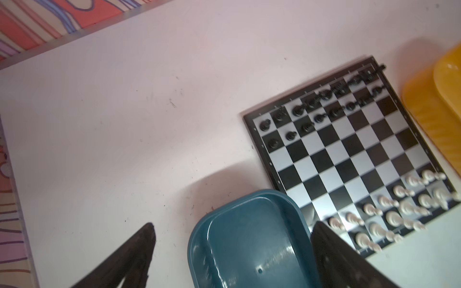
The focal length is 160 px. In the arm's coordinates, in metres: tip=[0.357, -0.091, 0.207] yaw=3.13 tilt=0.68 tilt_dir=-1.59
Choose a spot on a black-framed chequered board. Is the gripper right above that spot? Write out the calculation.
Black-framed chequered board: pixel (341, 163)
Going straight down, the gripper lands at: (229, 204)
Offset right in the image ≈ 0.197 m
Offset up in the image ≈ 0.055 m
Image right, in the arm's axes = (cos(yaw), sin(yaw)) = (cos(3.13), sin(3.13)) = (-1.000, 0.012)
Image up, in the arm's axes = (-sin(yaw), cos(yaw)) = (-0.012, -1.000)
Move = offset right * image right + offset up * image up = 0.197 * (-1.000, 0.012) + 0.055 * (-0.012, -1.000) = (-0.198, -0.053) m
Goal = tip + move = (0.357, -0.091) + (-0.198, -0.053) = (0.159, -0.144) m
Length of the move = sqrt((-0.198)^2 + (-0.053)^2) = 0.205 m
Lined up (within 0.02 m)? 0.205 >= 0.02, so no
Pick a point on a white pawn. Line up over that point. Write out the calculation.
White pawn: pixel (370, 210)
Going straight down, the gripper lands at: (229, 204)
Offset right in the image ≈ 0.231 m
Offset up in the image ≈ -0.016 m
Image right, in the arm's axes = (cos(yaw), sin(yaw)) = (cos(3.13), sin(3.13)) = (-1.000, 0.012)
Image up, in the arm's axes = (-sin(yaw), cos(yaw)) = (-0.012, -1.000)
Move = offset right * image right + offset up * image up = 0.231 * (-1.000, 0.012) + (-0.016) * (-0.012, -1.000) = (-0.231, 0.019) m
Goal = tip + move = (0.357, -0.091) + (-0.231, 0.019) = (0.126, -0.072) m
Length of the move = sqrt((-0.231)^2 + 0.019^2) = 0.232 m
Lined up already (within 0.02 m)? 0.232 >= 0.02, so no
